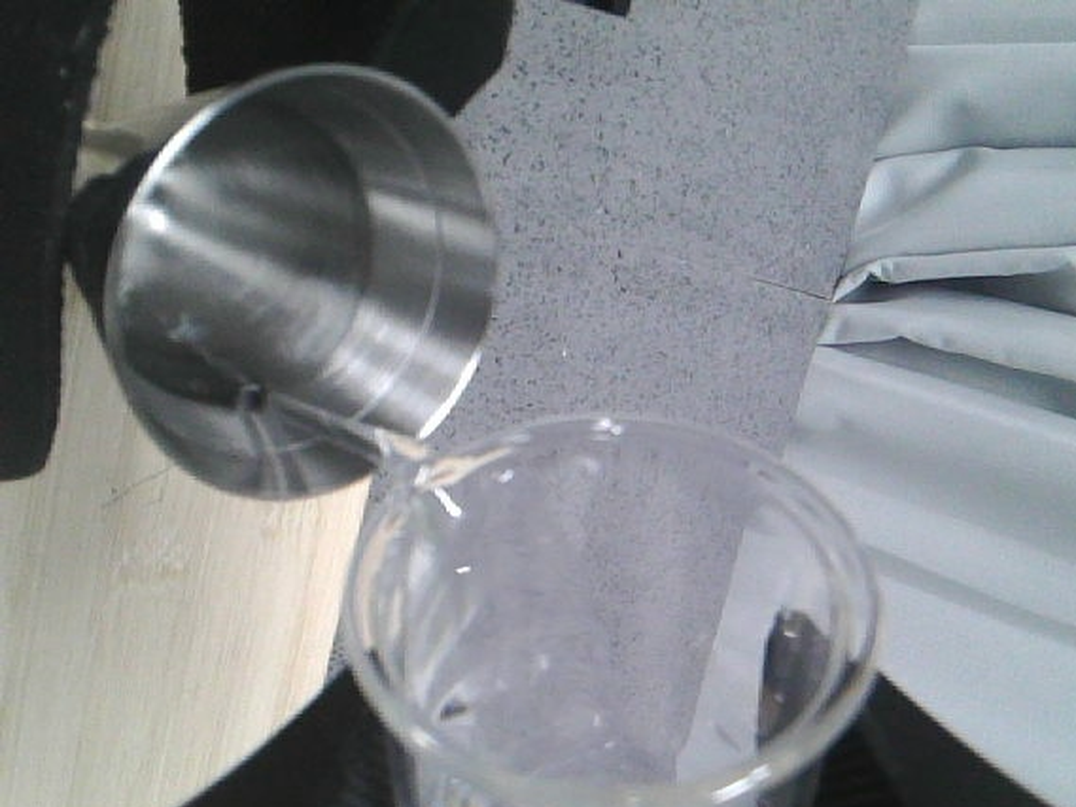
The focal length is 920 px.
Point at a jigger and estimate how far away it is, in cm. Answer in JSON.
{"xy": [305, 265], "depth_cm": 11.2}
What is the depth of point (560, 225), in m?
0.354
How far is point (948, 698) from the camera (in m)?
0.529
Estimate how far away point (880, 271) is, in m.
0.529
